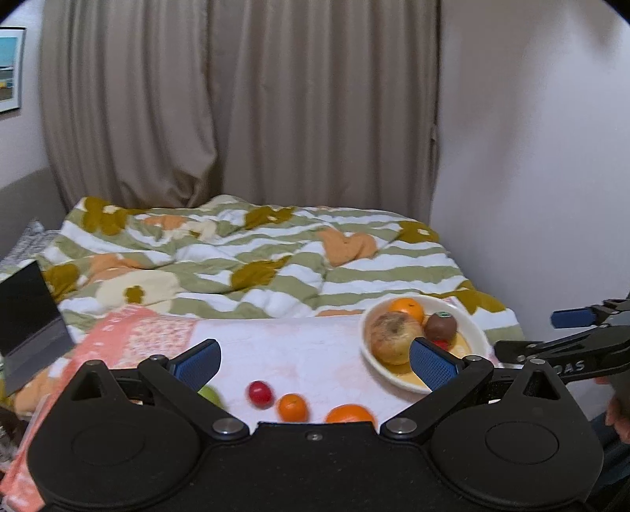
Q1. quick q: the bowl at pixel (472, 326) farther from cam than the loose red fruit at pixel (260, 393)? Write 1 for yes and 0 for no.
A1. 1

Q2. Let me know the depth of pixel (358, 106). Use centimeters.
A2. Close to 124.6 centimeters.

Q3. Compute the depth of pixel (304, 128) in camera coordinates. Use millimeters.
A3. That's 1314 millimeters.

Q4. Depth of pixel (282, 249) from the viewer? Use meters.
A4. I'd estimate 1.009 meters.

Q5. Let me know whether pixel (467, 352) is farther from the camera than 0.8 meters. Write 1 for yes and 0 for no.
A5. 0

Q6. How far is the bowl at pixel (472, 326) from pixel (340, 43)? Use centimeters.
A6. About 133.8 centimeters.

